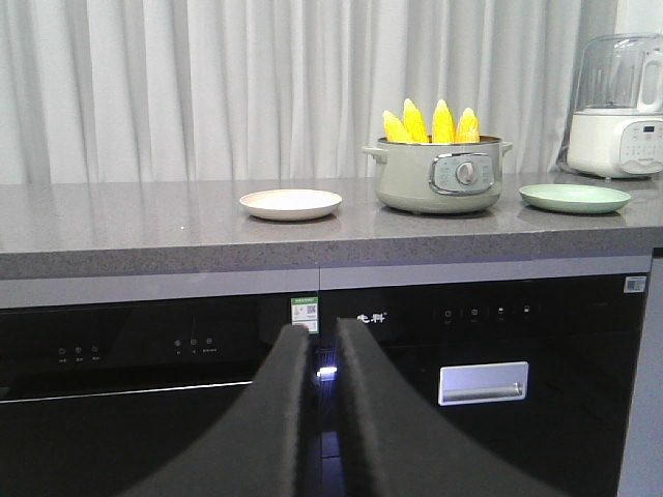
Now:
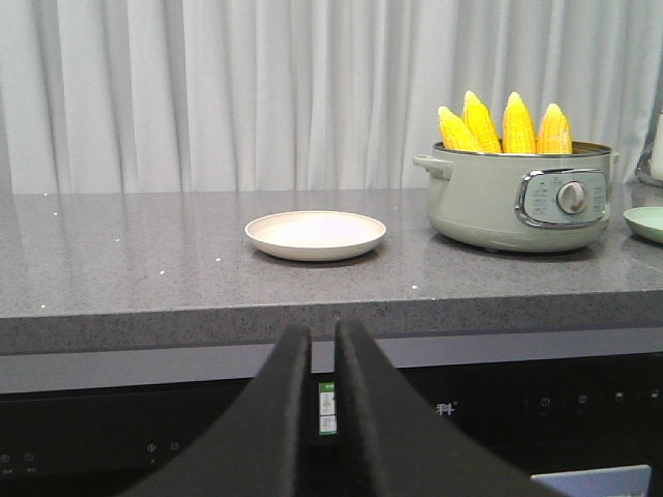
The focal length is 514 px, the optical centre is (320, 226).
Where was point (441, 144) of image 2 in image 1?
[385, 138]
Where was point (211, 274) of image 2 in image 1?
[216, 228]
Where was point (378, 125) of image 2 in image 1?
[346, 126]
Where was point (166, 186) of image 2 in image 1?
[175, 177]
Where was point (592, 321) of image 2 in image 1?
[475, 254]
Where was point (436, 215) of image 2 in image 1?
[379, 190]
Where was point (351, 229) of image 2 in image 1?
[317, 199]
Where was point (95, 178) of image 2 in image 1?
[118, 170]
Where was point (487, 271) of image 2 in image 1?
[409, 225]
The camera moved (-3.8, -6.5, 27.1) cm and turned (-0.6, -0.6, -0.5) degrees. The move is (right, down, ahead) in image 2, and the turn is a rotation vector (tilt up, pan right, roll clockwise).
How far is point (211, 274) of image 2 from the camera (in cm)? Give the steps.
Same point in image 1: (216, 228)
Lens distortion: small
Without the rotation = (216, 228) rotated by (0.6, 0.6, 0.5) degrees = (222, 222)
Shift in y = 222 - 274 = -52 px
Pixels from centre = 222 - 226 = -4 px
Depth = (focal length * move down - pixels from centre * move ahead) / shift = (514 * (-6.5) - (-4) * 27.1) / (-52) = (-3341 - (-108.4)) / (-52) = -3232.6 / (-52) = 62.2 cm
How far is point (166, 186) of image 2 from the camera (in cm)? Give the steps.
Same point in image 1: (175, 177)
Lens distortion: small
Without the rotation = (175, 177) rotated by (0.6, 0.6, 0.5) degrees = (181, 170)
Shift in y = 170 - 186 = -16 px
Pixels from centre = 170 - 226 = -56 px
Depth = (focal length * move down - pixels from centre * move ahead) / shift = (514 * (-6.5) - (-56) * 27.1) / (-16) = (-3341 - (-1517.6)) / (-16) = -1823.4 / (-16) = 114.0 cm
